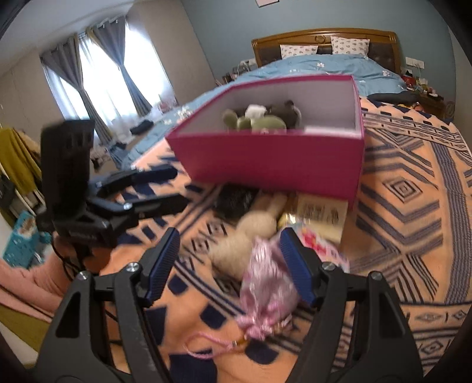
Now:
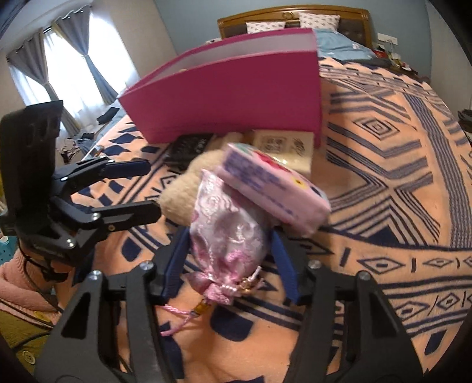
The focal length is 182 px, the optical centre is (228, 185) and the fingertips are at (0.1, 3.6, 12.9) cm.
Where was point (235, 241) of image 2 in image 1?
[276, 296]
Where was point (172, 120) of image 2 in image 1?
[220, 169]
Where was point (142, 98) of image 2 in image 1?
[190, 145]
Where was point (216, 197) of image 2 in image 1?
[266, 264]
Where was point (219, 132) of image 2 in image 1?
[265, 187]
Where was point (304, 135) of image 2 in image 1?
[340, 204]
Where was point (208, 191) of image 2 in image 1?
[260, 259]
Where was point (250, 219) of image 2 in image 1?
[289, 281]
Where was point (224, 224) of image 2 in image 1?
[270, 285]
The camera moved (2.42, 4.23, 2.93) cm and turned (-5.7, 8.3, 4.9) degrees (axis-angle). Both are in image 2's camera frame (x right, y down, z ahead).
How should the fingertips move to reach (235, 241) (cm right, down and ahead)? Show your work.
In image 1: (276, 296)
Lens distortion: too large to triangulate
Depth by eye ~ 11.0 cm
Right of the camera = (x - centre x) * depth / focal length = (235 - 228) * 11.0 / 182 = 0.4 cm
Down from the camera = (y - centre y) * depth / focal length = (241 - 185) * 11.0 / 182 = 3.4 cm
Offset = (right, down, depth) - fingertips = (0.4, 3.4, 11.0) - (0.1, 3.6, 12.9) = (0.3, -0.2, -1.9) cm
Would closing now pinch that exact spot? yes
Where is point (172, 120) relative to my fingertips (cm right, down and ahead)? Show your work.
In image 1: (220, 169)
Lens distortion: too large to triangulate
Depth by eye ~ 23.0 cm
Right of the camera ~ -7.7 cm
Down from the camera ~ -8.8 cm
Offset = (right, down, depth) - fingertips = (-7.7, -8.8, 23.0) - (0.1, 3.6, 12.9) = (-7.8, -12.4, 10.1) cm
Would closing now pinch that exact spot? no
